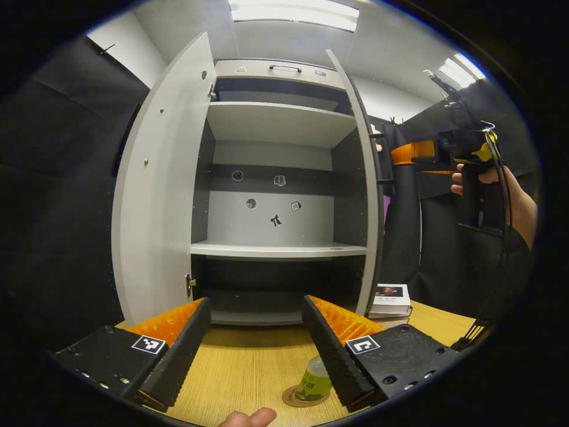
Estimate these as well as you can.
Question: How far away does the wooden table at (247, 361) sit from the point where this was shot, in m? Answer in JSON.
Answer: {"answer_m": 0.337}

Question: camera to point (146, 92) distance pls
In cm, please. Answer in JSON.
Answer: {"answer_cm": 66.4}

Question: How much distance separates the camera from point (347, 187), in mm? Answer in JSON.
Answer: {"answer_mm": 622}

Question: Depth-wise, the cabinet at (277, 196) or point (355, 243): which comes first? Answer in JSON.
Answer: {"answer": "point (355, 243)"}

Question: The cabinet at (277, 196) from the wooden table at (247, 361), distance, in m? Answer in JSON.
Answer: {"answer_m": 0.611}

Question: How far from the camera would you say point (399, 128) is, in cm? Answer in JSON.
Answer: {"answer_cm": 118.5}

